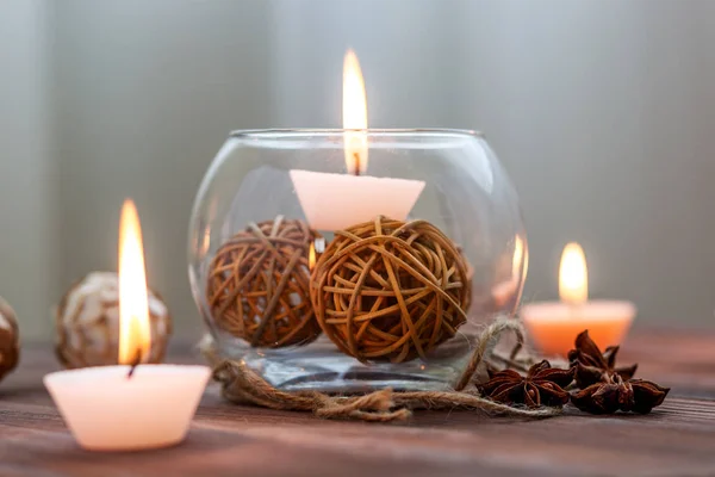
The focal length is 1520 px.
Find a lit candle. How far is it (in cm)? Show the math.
Position in the image: (128, 384)
Edges: (125, 448), (132, 203)
Apparent span = sqrt((132 - 125)**2 + (448 - 203)**2) = 245 px
Physical span ~ 7.0 cm
Depth = focal length * physical span / apparent span = 1520 * 7.0 / 245 = 43.4 cm
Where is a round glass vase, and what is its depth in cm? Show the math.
Position in the image: (355, 255)
Edges: (188, 262), (524, 248)
Apparent span = sqrt((524 - 188)**2 + (262 - 248)**2) = 336 px
Physical span ~ 11.2 cm
Depth = focal length * physical span / apparent span = 1520 * 11.2 / 336 = 50.7 cm
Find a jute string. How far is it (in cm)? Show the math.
Position in the image: (381, 398)
Edges: (224, 391), (560, 409)
Apparent span = sqrt((560 - 224)**2 + (409 - 391)**2) = 336 px
Physical span ~ 11.0 cm
Depth = focal length * physical span / apparent span = 1520 * 11.0 / 336 = 49.8 cm
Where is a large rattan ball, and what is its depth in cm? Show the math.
Position in the image: (390, 290)
Edges: (312, 298), (467, 280)
Apparent span = sqrt((467 - 312)**2 + (298 - 280)**2) = 156 px
Physical span ~ 4.9 cm
Depth = focal length * physical span / apparent span = 1520 * 4.9 / 156 = 47.7 cm
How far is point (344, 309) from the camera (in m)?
0.48
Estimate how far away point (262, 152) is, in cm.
52.3
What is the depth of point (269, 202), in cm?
51.7
